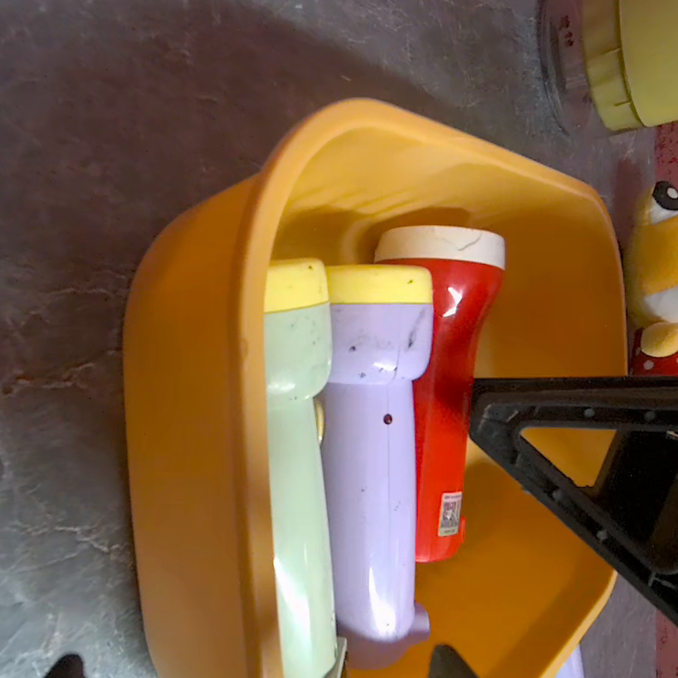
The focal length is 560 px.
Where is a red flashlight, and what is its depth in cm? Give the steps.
Position in the image: (465, 255)
Edge pixels: (440, 226), (440, 560)
Apparent size = 560 - 226 = 334 px
Physical size ≈ 11.2 cm
Depth = focal length × physical size / apparent size = 560 × 11.2 / 334 = 18.8 cm
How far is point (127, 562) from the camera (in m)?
0.15
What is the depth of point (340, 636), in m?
0.17
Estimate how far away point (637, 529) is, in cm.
18.0
